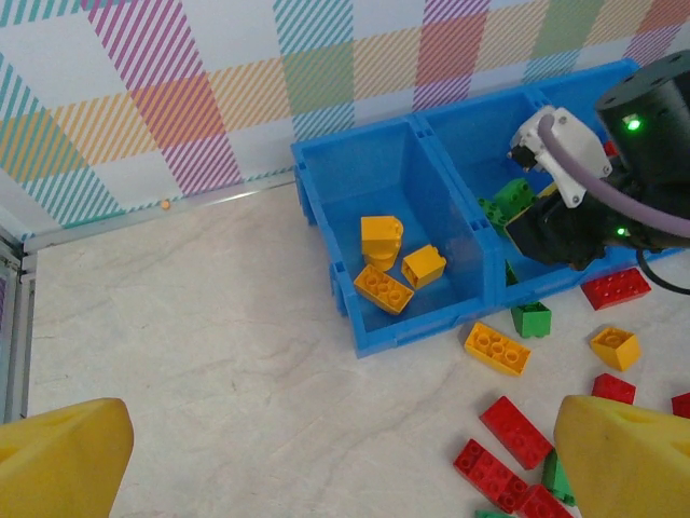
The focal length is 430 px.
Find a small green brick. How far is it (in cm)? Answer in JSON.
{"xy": [530, 318], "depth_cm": 46.2}
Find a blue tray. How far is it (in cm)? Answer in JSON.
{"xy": [421, 167], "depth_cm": 49.9}
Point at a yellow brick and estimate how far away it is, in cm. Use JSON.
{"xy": [423, 267], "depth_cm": 48.7}
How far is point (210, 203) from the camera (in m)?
0.592
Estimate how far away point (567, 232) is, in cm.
35.0
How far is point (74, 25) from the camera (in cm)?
39.6
